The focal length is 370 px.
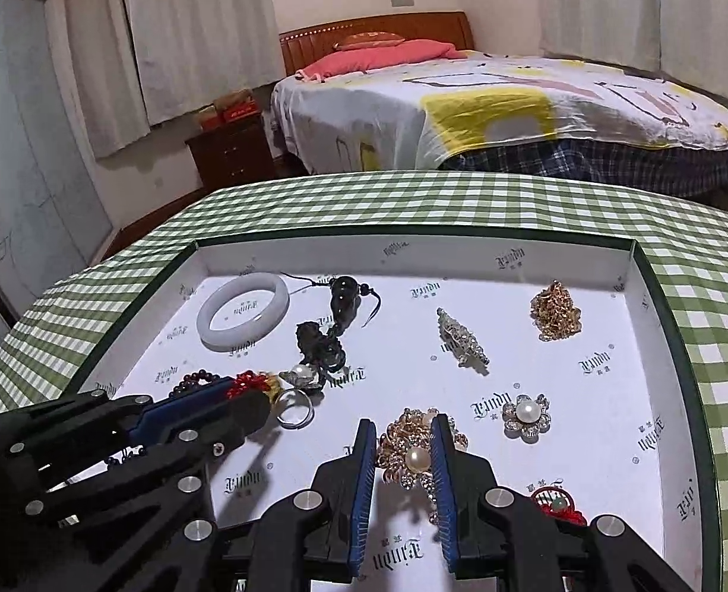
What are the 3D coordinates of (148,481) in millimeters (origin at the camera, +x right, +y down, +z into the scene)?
(-65, 51, 83)

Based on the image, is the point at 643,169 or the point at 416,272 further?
the point at 643,169

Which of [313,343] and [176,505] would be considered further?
[313,343]

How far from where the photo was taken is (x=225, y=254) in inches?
11.36

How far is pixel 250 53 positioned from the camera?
1.85 m

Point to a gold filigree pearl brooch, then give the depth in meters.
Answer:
(414,457), 0.127 meters

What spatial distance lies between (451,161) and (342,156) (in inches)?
18.32

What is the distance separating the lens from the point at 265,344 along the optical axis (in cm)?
21.7

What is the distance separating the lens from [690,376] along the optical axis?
0.316 feet

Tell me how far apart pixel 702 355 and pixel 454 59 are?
2.24 meters

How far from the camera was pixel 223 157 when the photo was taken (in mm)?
1947

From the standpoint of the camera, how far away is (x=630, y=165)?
0.56 m

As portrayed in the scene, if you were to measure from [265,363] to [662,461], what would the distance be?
20.9 centimetres

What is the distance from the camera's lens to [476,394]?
15.7 cm

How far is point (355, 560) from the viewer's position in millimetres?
60

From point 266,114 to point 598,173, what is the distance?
215.3 cm

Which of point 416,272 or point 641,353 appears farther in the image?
point 416,272

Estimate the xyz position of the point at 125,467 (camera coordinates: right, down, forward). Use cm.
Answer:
(-7.3, 4.7, 8.2)
